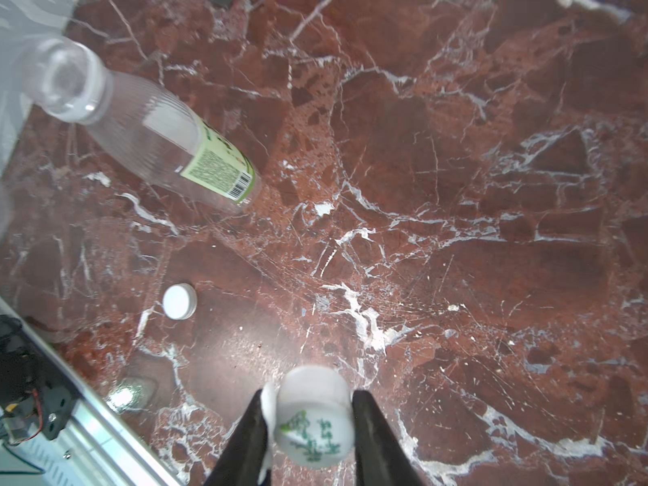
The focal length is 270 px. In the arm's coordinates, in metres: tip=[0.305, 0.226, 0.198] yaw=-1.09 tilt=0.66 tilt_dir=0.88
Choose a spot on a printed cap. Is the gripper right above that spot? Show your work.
Printed cap: at (311, 425)
Spot straight below the gripper: (312, 400)
Gap right in the image ~ 0.004 m
Gap up in the image ~ -0.001 m
Image right, in the arm's axes = (cos(yaw), sin(yaw)) = (cos(-1.09), sin(-1.09)) = (0.462, -0.887)
Image up, in the arm's axes = (-sin(yaw), cos(yaw)) = (0.887, 0.462)
Move = gap right * image right + gap up * image up = 0.004 * (0.462, -0.887) + (-0.001) * (0.887, 0.462) = (0.001, -0.004) m
Goal = tip + move = (0.305, 0.226) + (0.001, -0.004) = (0.306, 0.222) m
Length of the move = sqrt(0.001**2 + (-0.004)**2) = 0.004 m
Lined up (within 0.02 m)? 0.004 < 0.02, so yes
